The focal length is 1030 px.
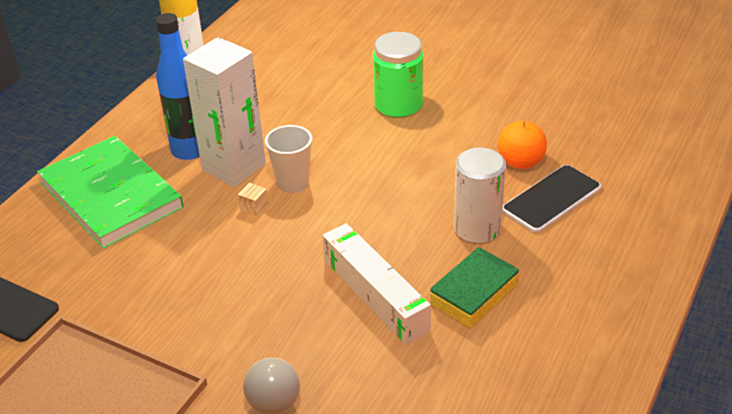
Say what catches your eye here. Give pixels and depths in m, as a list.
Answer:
- can [479, 195]: 1.364 m
- block [253, 199]: 1.466 m

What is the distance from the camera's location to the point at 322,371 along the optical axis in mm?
1263

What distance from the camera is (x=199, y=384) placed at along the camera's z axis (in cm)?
123.7

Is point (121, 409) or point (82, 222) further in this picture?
point (82, 222)

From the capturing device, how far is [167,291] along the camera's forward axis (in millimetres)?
1375

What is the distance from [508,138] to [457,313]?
1.062ft

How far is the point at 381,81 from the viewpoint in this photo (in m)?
1.61

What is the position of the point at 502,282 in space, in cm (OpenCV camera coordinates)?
(17.5, 9.7, 132.6)

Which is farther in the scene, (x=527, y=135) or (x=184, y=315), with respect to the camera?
(x=527, y=135)

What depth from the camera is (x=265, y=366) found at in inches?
46.64

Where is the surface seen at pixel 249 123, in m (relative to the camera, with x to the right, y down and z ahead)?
(-0.169, -0.121, 1.503)

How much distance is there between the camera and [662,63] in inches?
68.77

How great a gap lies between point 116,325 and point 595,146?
29.86 inches

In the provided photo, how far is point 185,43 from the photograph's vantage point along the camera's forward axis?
5.631ft

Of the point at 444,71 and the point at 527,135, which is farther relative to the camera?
the point at 444,71

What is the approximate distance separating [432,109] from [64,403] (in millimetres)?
746

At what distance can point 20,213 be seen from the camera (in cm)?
150.5

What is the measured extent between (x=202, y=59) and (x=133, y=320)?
1.214ft
